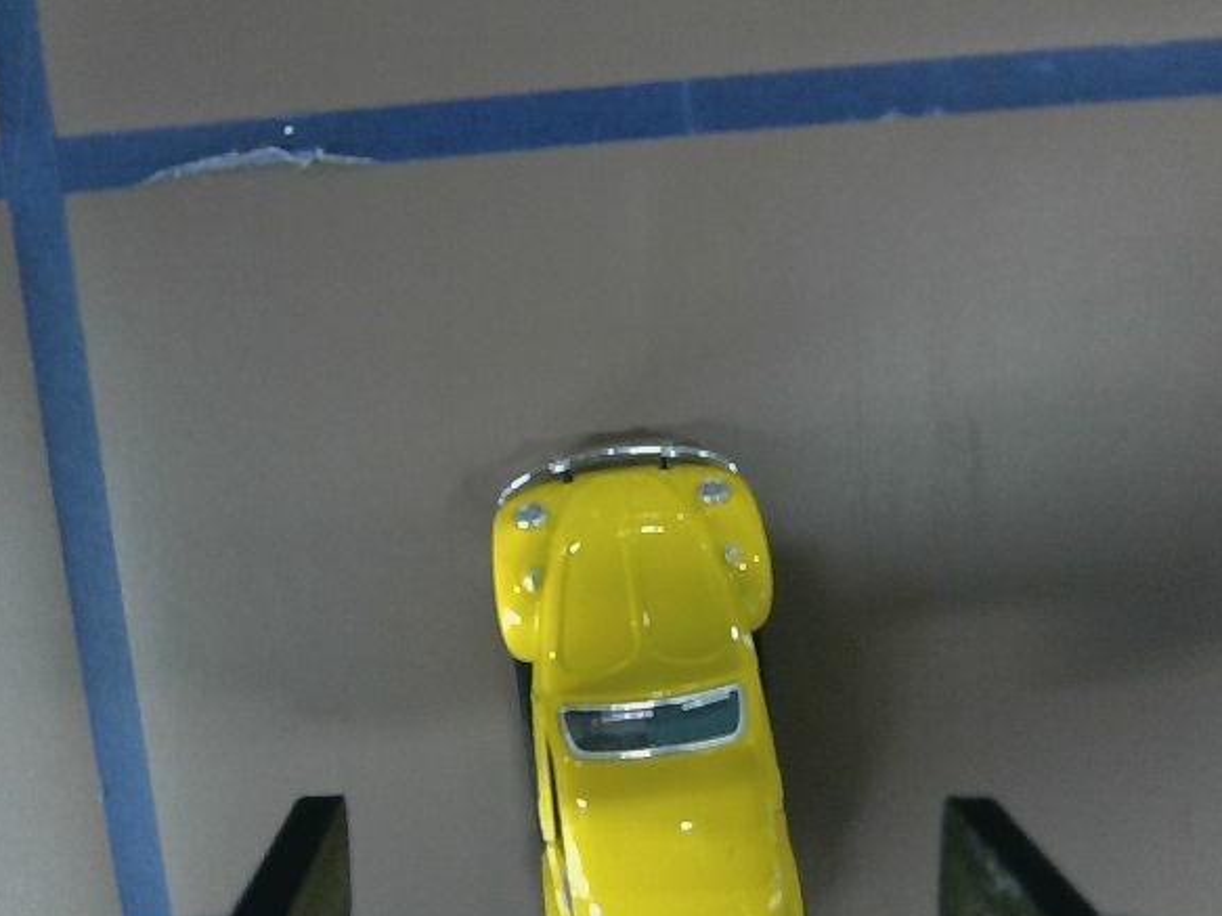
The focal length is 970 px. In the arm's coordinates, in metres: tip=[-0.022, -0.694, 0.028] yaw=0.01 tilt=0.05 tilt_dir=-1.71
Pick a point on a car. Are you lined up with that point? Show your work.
Car: pixel (629, 550)
Where the gripper would land: (638, 819)
Error right in the picture ≈ -0.002 m
Error up in the picture ≈ 0.046 m
Picture right, in the arm's axes = (cos(yaw), sin(yaw)) = (cos(0.01), sin(0.01)) = (1.000, 0.010)
Picture up, in the arm's axes = (-sin(yaw), cos(yaw)) = (-0.010, 1.000)
Move = error right × picture right + error up × picture up = -0.002 × (1.000, 0.010) + 0.046 × (-0.010, 1.000) = (-0.002, 0.046) m
Target = tip + move = (-0.022, -0.694) + (-0.002, 0.046) = (-0.024, -0.648) m
Distance to move = √((-0.002)² + 0.046²) = 0.046 m
Lined up (within 0.02 m)? 0.046 ≥ 0.02, so no
